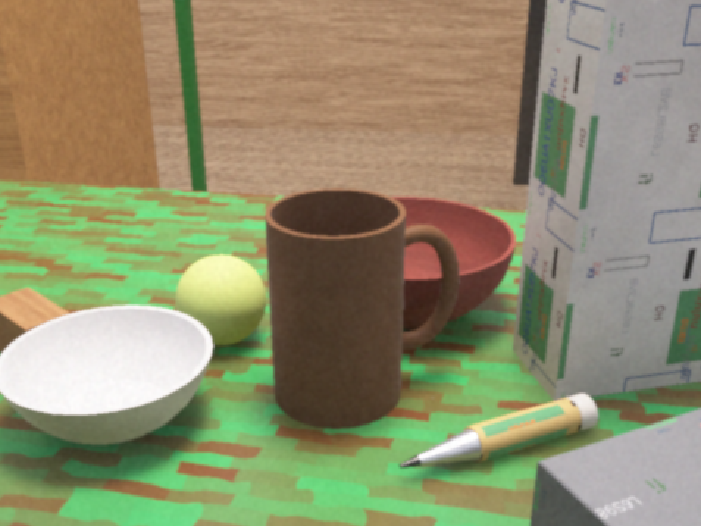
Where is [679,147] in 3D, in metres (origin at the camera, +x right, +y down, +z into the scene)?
(0.163, -0.057, 0.417)

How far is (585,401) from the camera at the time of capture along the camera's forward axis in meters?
0.434

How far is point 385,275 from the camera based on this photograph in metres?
0.417

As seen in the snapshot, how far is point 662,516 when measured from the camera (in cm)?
32.3

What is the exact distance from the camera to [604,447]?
0.364m

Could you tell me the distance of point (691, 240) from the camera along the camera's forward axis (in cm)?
44.1

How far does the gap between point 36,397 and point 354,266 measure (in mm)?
192

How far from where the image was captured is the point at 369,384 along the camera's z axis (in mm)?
436

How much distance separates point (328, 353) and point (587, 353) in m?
0.145

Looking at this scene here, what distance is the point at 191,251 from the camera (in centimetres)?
66.2

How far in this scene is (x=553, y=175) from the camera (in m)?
0.442

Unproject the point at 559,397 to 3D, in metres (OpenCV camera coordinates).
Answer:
(0.117, 0.076, 0.465)

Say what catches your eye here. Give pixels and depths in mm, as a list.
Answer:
- mug (344, 303): 412 mm
- box (697, 156): 421 mm
- bowl (105, 372): 480 mm

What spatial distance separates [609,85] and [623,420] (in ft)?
0.589
